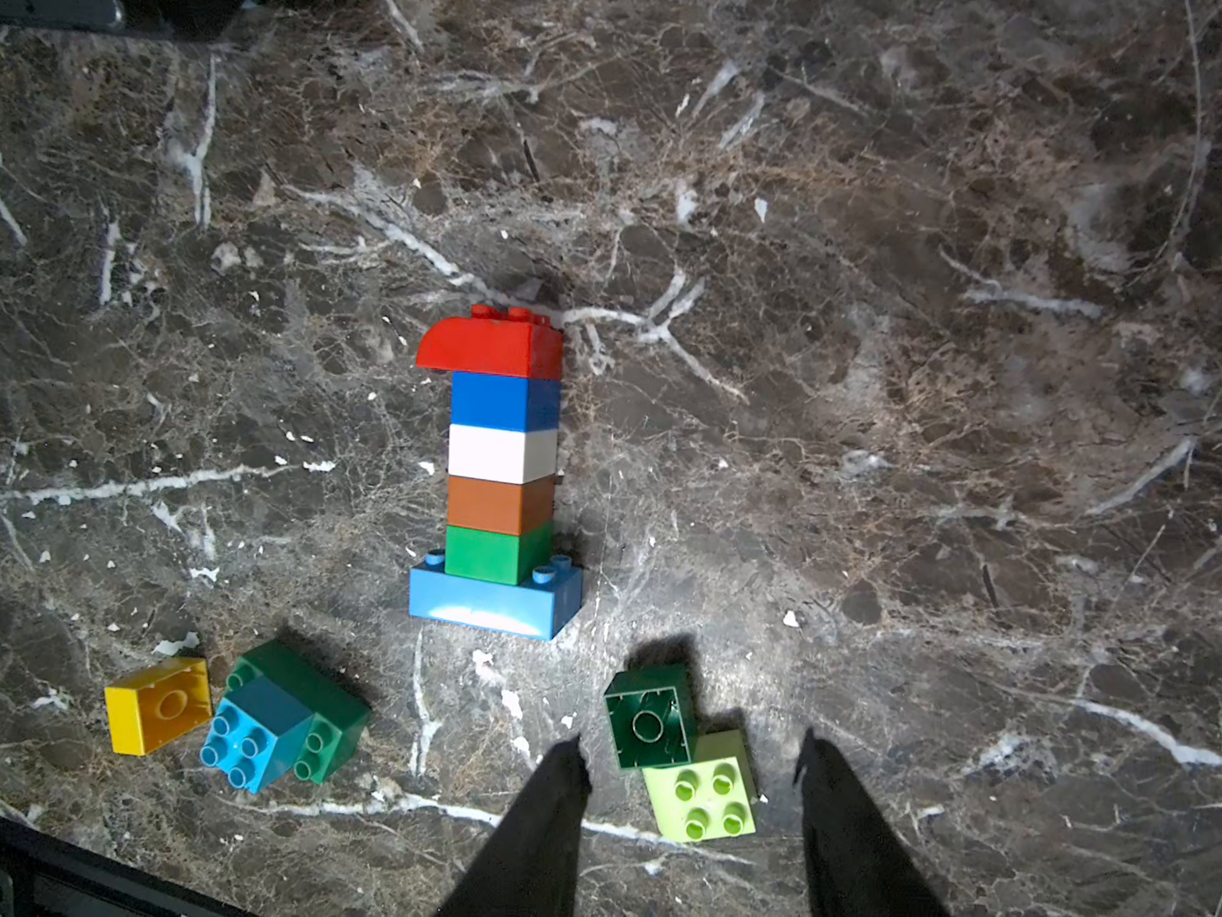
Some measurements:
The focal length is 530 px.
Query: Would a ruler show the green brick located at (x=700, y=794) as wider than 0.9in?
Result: Yes
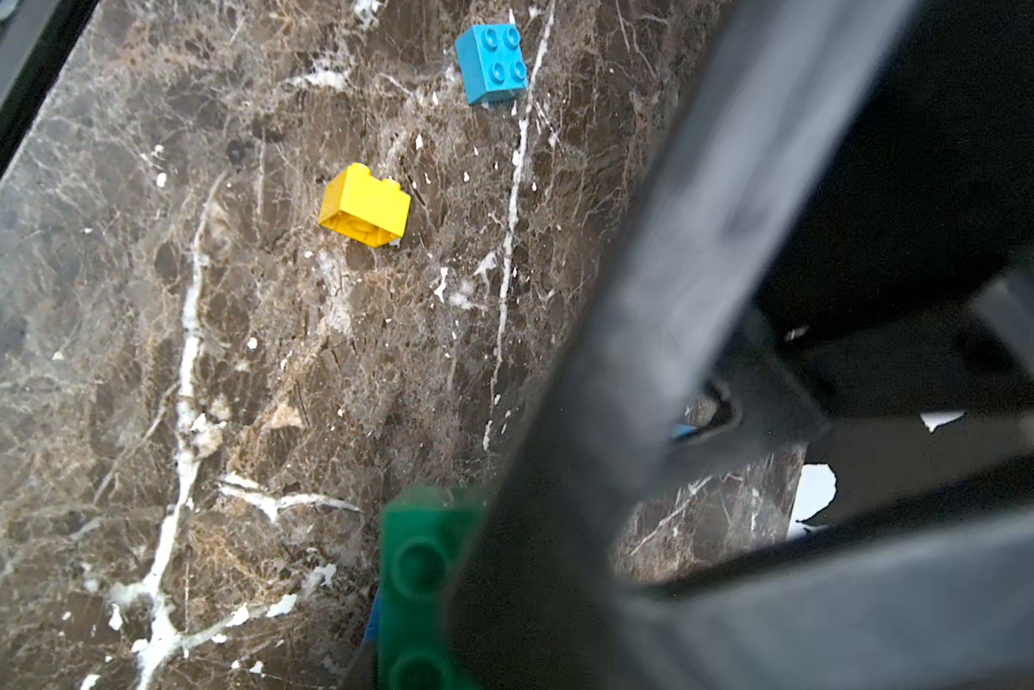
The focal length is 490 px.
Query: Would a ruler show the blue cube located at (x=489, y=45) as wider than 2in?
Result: No
